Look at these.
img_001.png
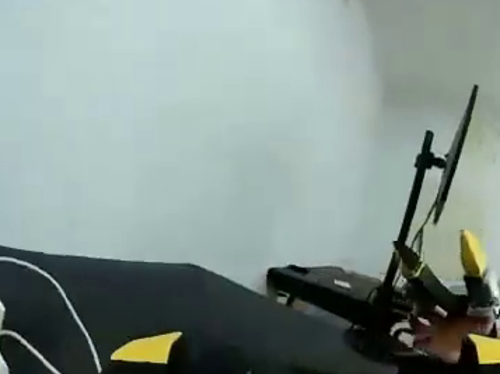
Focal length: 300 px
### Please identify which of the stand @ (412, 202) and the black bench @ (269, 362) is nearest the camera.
the black bench

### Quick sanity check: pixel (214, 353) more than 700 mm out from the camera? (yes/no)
no

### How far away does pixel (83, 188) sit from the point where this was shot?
616 mm

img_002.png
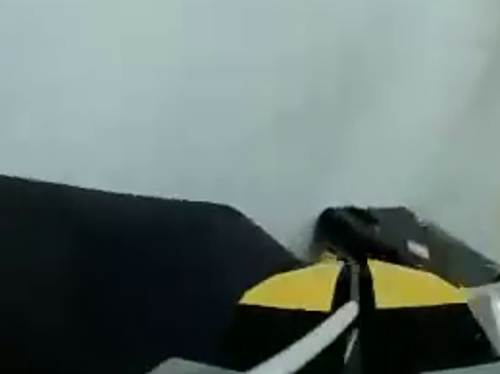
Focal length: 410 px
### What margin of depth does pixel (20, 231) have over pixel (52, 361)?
115 mm

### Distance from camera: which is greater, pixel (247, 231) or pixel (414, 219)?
pixel (414, 219)

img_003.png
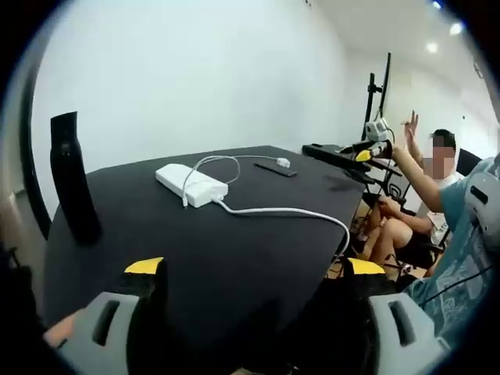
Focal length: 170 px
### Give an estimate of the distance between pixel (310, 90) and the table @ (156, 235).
1550 mm

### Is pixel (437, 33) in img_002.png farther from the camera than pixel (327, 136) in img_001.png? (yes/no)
no

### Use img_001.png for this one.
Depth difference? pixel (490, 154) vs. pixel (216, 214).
911 mm

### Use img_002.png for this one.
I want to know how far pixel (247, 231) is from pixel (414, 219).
1483 mm

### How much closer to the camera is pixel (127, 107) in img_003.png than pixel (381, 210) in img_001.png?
1862 mm

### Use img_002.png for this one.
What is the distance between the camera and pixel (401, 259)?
1254 mm

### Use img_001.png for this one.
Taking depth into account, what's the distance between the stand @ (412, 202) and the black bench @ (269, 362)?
798 mm

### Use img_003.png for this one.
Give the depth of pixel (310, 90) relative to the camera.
1251 mm

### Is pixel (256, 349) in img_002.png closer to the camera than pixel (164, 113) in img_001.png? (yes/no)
yes

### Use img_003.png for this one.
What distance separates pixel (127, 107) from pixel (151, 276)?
643 mm

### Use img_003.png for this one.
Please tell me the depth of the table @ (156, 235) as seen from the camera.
234 mm

